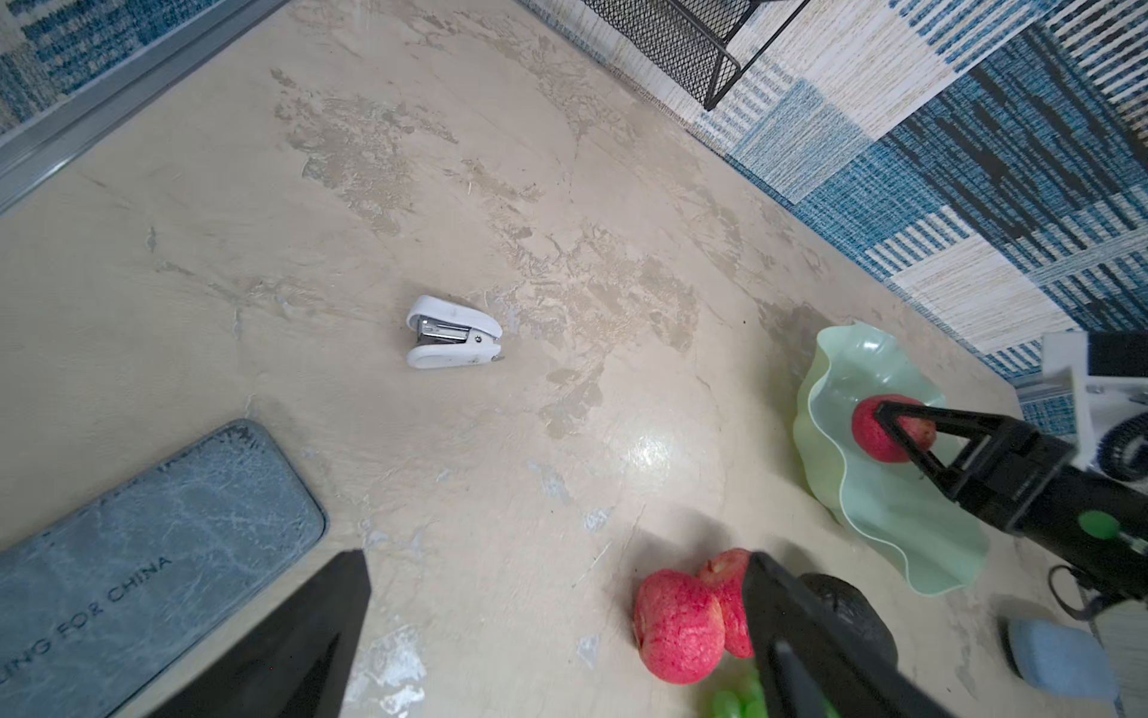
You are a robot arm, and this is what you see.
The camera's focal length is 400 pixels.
On a mirror-reversed display of this view, which side of the red apple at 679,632 would the white stapler show up on, right or left? Right.
If I tell someone standing where the camera is to look left of the white stapler to find the red apple, is that correct advice? No.
Turned upside down by a half turn, would the image show the fruit bowl at 879,497 in its right half? No.
A scanner reads this picture one horizontal line at a time, beginning with the top line. Which of the red apple or the white stapler does it reach first? The white stapler.
